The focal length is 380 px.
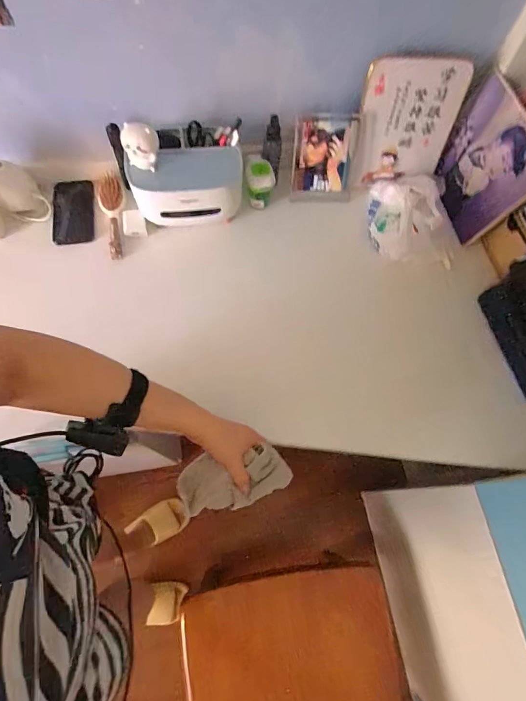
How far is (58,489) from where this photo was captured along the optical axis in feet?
2.047

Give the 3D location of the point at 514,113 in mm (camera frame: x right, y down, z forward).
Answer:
(449, -424, 687)

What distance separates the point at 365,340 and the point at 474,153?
423 millimetres

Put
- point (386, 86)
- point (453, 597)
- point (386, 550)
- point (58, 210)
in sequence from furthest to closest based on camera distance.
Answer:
point (386, 550) → point (453, 597) → point (58, 210) → point (386, 86)

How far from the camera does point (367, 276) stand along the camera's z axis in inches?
33.10

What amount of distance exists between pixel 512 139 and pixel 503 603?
103.8 cm

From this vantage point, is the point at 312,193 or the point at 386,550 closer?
the point at 312,193

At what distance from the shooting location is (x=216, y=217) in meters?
0.750

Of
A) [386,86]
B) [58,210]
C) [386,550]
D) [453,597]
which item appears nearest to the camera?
[386,86]

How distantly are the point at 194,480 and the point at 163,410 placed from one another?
0.121 meters

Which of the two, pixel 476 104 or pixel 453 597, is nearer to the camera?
pixel 476 104

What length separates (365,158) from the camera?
2.549 ft

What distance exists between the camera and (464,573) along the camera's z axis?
3.435 ft

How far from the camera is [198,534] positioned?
1.233 m

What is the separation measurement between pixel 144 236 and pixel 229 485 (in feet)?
1.661

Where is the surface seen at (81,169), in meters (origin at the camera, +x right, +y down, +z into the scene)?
(-0.370, -0.368, 0.786)

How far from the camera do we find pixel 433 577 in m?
1.124

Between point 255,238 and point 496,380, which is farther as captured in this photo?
point 255,238

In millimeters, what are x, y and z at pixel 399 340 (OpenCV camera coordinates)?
(296, -21, 833)

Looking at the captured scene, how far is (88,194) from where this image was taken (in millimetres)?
804

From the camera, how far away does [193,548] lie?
1.223 meters

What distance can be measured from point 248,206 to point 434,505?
3.348ft

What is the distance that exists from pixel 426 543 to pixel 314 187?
1.063 m
